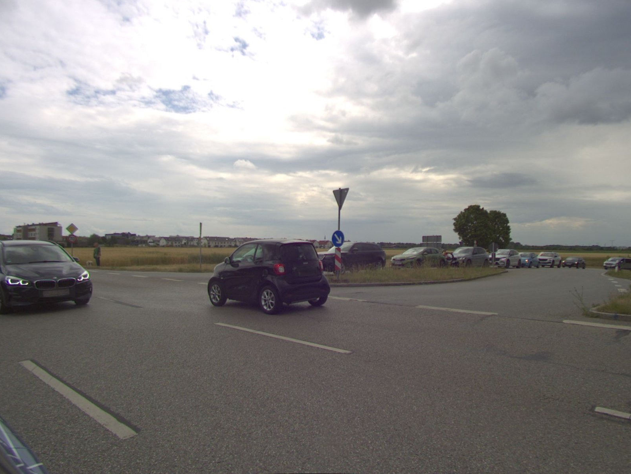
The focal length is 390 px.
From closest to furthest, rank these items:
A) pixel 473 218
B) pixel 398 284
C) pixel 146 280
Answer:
pixel 398 284 → pixel 146 280 → pixel 473 218

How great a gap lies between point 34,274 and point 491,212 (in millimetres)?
65148

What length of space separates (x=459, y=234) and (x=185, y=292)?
54.1 m

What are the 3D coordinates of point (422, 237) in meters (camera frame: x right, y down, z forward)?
(10.31, 0.03, 37.99)

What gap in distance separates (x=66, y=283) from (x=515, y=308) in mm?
9971

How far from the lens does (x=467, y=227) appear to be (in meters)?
58.0

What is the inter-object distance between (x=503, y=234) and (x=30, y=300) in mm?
63412

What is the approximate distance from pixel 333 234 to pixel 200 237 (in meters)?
11.7

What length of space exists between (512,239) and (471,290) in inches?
2261

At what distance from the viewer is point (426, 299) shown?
10.1m

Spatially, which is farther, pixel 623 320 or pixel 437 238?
pixel 437 238

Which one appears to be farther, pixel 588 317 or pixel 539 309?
pixel 539 309

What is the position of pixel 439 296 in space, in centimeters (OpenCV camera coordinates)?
(329, 154, 1043)

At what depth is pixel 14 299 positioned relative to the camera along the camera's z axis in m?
8.41

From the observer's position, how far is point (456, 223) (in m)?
58.3

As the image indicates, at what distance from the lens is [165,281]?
16095 mm

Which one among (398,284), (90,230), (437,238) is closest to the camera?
(398,284)

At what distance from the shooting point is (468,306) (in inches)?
346

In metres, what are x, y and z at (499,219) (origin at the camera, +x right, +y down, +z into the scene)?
(29.61, -2.74, 63.23)

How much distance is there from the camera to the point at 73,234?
29.6 m

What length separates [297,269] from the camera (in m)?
7.52

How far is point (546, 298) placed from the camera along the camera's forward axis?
1010cm

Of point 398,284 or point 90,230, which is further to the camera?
point 90,230
